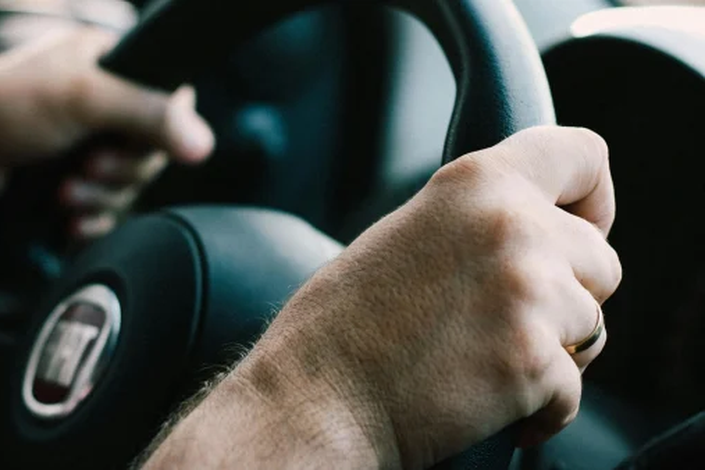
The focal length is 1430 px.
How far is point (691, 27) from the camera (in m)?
0.563
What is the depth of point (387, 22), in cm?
87.3
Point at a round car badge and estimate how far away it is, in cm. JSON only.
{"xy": [71, 352], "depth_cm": 59.9}
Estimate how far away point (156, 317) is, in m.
0.579
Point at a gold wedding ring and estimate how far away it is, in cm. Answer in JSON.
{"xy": [590, 337], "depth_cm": 46.1}
